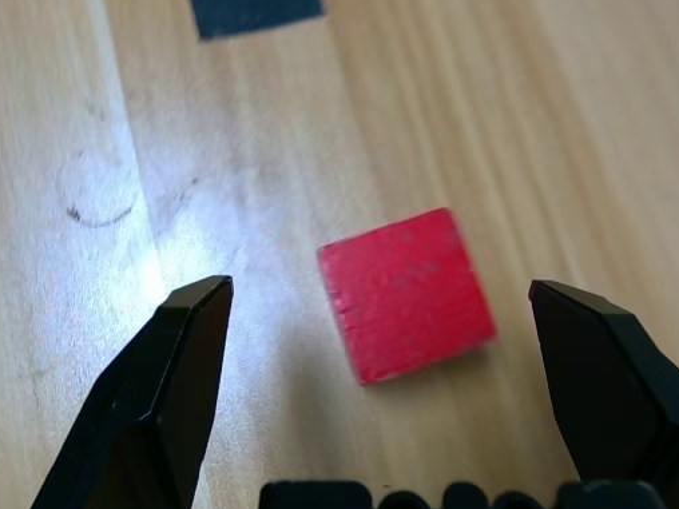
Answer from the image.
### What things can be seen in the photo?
A red block, a wooden surface, black gripper jaws and part of a dark object at the top edge.

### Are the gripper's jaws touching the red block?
No, there is a gap between the block and each jaw.

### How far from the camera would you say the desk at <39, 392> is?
169 mm.

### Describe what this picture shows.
A red block sits on a light wooden surface between the two black jaws of an open gripper, with part of a dark flat-looking object at the top edge.

